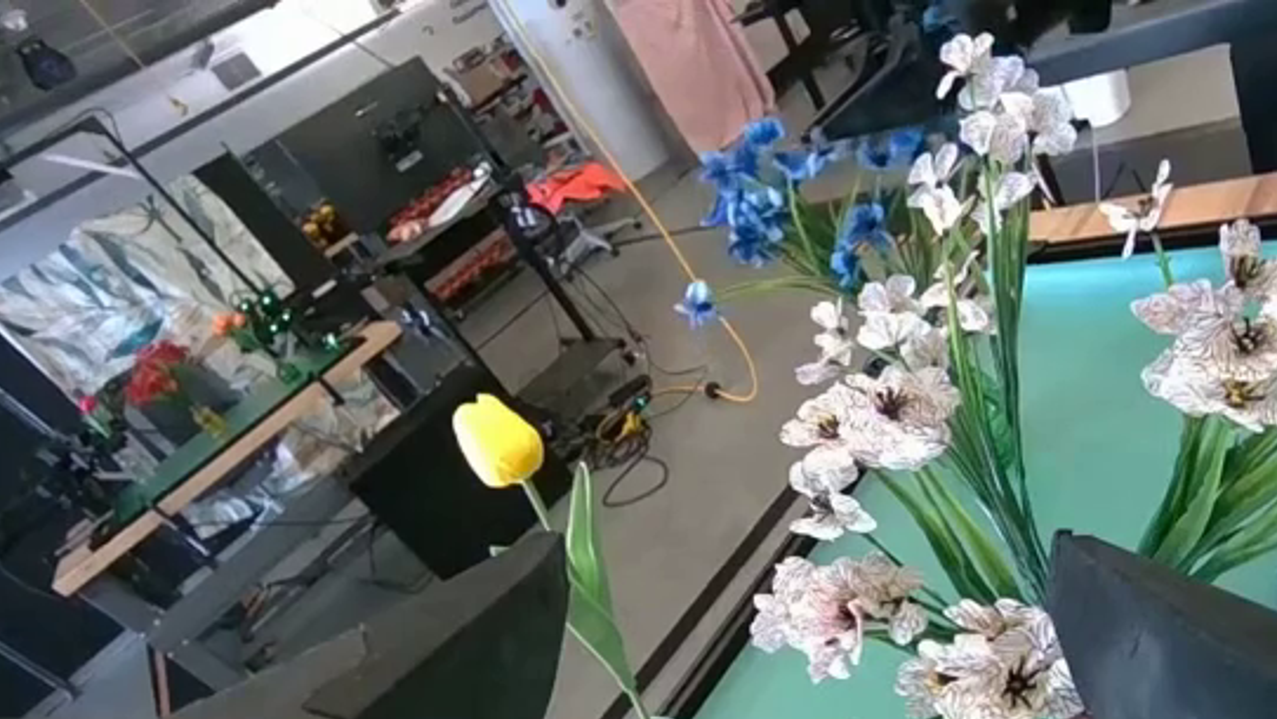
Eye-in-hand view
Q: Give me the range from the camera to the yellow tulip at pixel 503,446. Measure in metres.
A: ~0.363 metres
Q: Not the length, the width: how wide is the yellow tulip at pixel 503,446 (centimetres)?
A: ~3.2 centimetres
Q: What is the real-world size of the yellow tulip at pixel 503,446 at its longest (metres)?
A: ~0.046 metres
